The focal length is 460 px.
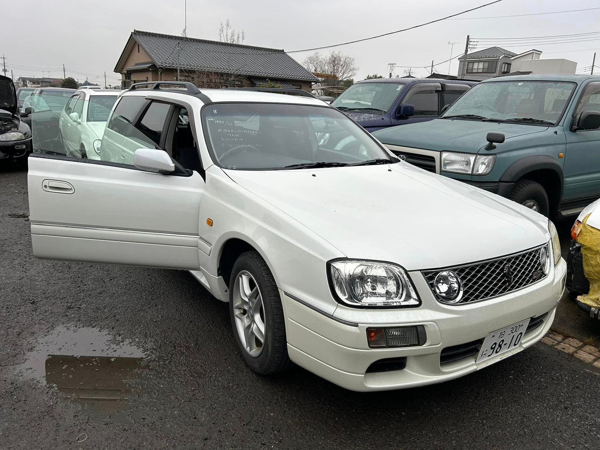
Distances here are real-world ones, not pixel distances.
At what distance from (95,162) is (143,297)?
1.24 meters

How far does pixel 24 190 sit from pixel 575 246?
8.19m

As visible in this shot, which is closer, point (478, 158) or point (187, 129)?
point (187, 129)

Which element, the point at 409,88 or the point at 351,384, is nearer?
the point at 351,384

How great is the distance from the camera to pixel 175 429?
7.72ft

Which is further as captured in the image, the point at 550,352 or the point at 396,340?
the point at 550,352

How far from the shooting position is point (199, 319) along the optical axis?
3.54 meters

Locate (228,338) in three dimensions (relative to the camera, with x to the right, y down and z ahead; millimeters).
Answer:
(-510, 811, 3273)

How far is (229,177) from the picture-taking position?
296cm

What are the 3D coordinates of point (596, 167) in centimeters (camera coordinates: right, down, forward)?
(349, -68, 539)

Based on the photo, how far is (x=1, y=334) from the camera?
3.21m

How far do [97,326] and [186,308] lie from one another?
0.67 m

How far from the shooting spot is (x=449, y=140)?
4.82 m

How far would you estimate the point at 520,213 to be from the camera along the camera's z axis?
9.62 ft

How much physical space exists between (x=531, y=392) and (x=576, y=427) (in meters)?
0.31

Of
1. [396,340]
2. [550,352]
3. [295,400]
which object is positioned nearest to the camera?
[396,340]

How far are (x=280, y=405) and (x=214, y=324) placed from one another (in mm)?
1073

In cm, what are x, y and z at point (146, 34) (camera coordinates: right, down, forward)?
(-1074, -1333, 3203)

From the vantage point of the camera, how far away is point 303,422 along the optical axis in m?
2.44

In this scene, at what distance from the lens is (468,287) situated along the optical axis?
7.41 feet

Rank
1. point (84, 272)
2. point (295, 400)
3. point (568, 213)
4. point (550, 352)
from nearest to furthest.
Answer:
point (295, 400) < point (550, 352) < point (84, 272) < point (568, 213)

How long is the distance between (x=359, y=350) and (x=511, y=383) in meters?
1.33

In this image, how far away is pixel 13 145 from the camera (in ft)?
29.9
